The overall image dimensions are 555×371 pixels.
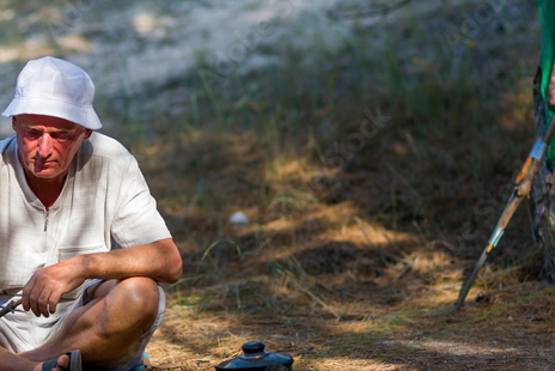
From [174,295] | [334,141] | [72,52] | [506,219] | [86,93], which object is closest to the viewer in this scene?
[86,93]

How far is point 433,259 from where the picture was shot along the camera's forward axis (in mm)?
4868

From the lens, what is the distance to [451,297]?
14.5ft

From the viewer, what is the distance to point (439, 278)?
15.3ft

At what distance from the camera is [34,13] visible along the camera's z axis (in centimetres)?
905

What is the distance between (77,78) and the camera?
3111mm

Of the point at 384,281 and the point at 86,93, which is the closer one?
the point at 86,93

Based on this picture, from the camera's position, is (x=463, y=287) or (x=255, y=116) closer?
(x=463, y=287)

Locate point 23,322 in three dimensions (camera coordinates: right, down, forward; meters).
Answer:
(-0.89, 0.48, 3.40)

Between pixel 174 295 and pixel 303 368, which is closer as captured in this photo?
pixel 303 368

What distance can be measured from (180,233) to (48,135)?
226 centimetres

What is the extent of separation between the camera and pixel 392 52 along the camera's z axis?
6668 millimetres

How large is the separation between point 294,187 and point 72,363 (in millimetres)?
2657

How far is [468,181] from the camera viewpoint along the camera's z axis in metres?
5.40

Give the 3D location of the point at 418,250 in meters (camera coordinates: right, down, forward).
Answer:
(0.69, 0.32, 4.97)

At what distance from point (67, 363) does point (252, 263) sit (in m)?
1.87

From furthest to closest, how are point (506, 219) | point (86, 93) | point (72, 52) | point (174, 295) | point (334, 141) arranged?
point (72, 52)
point (334, 141)
point (174, 295)
point (506, 219)
point (86, 93)

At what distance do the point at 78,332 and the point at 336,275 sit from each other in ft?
5.96

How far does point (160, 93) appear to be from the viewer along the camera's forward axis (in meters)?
7.12

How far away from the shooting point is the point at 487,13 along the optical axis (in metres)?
7.04

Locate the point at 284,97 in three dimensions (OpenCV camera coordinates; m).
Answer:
(0.04, -0.56, 6.42)

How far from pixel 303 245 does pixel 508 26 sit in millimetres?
2593

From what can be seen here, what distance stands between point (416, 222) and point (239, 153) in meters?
1.26
